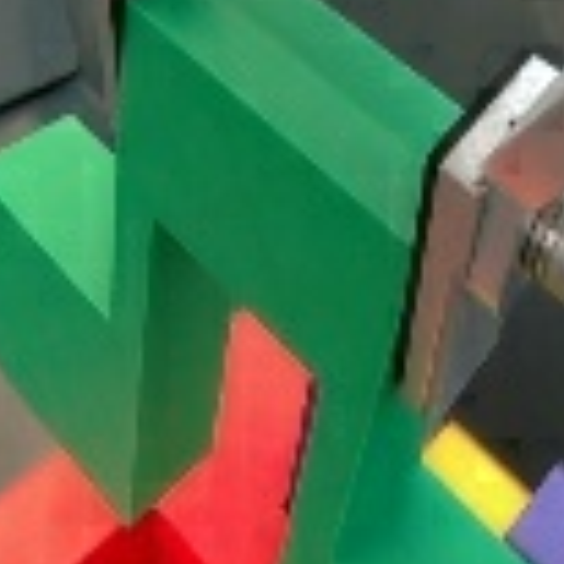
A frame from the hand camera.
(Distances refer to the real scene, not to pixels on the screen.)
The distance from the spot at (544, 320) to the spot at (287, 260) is 259 mm.
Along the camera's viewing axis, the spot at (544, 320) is 375 mm out.
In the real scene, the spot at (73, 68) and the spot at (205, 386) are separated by 360 mm, point to point.
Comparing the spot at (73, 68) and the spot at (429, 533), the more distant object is the spot at (73, 68).
